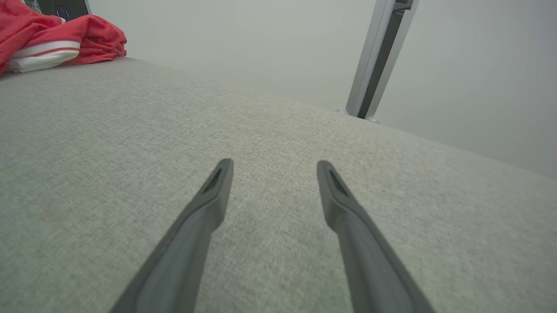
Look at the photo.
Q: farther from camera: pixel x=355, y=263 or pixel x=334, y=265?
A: pixel x=334, y=265
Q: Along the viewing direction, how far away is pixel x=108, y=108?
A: around 0.197 m
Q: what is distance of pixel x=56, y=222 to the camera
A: around 0.100 m
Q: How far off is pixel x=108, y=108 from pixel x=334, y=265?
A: around 0.232 m
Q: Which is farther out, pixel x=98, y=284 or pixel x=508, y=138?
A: pixel x=508, y=138
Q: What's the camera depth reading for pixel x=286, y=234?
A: around 0.107 m
